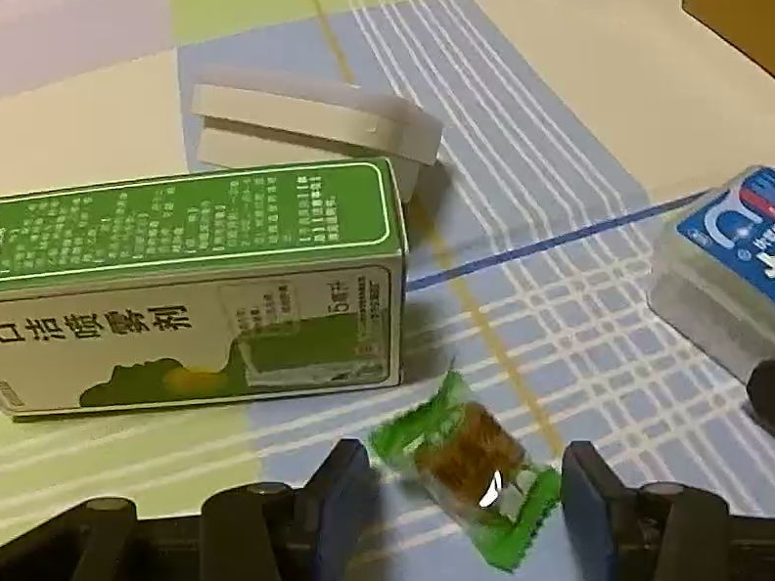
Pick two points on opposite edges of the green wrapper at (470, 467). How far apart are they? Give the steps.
Real size ~ 4.0 cm
Edge pixels: (412, 409), (535, 532)
Apparent size = sqrt((535 - 412)**2 + (532 - 409)**2) = 174 px
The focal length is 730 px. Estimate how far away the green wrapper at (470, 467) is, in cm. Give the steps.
Distance = focal length * real size / apparent size = 730 * 4.0 / 174 = 16.8 cm
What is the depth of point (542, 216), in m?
0.236
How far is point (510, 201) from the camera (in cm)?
24.0
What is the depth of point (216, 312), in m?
0.154
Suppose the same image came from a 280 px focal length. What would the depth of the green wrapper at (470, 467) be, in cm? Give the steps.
Distance = focal length * real size / apparent size = 280 * 4.0 / 174 = 6.4 cm
